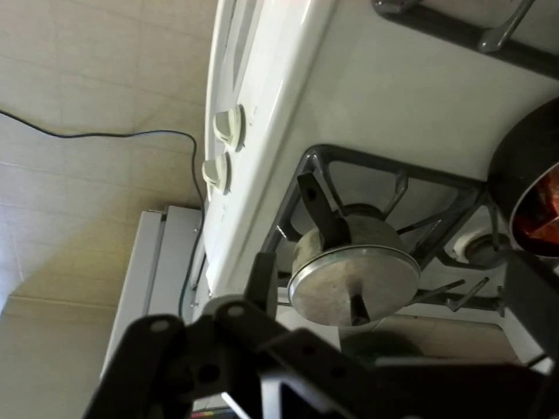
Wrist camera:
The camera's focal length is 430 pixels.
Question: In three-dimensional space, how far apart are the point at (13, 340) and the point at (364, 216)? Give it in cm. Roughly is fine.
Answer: 215 cm

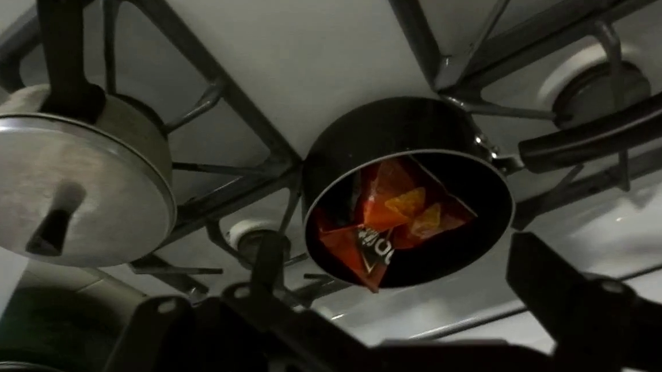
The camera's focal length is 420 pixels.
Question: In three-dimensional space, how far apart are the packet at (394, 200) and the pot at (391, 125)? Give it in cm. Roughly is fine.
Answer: 6 cm

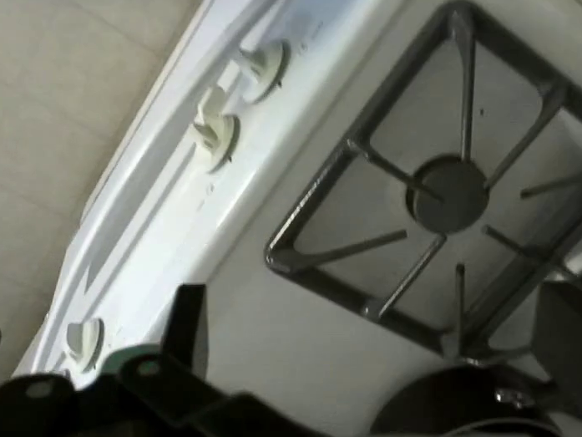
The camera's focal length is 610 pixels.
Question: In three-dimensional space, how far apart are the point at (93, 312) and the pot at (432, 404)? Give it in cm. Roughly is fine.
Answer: 36 cm

